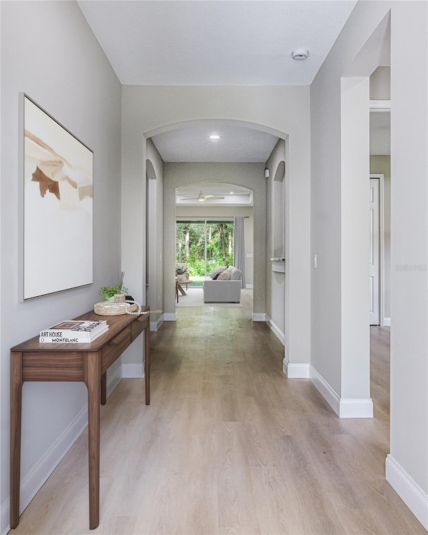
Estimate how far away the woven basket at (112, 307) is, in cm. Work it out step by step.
Opposite edges: (93, 308), (137, 308)
True size ≈ 27.6 cm
Apparent size = 137 - 93 = 44 px
Focal length ≈ 390 px
Depth = focal length · true size / apparent size = 390 · 27.6 / 44 = 244.6 cm
